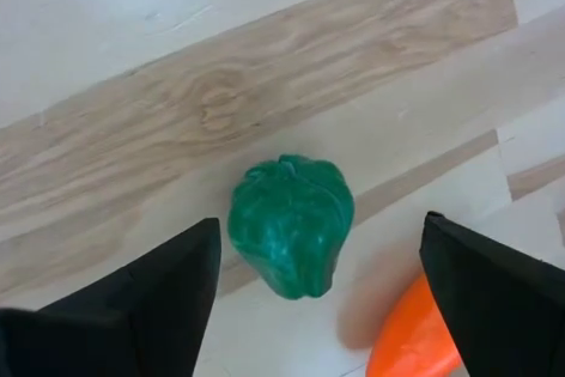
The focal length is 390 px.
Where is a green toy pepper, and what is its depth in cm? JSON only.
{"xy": [291, 217], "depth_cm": 13.5}
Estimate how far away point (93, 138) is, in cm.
15.3
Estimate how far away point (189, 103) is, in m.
0.160
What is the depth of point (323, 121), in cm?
17.5
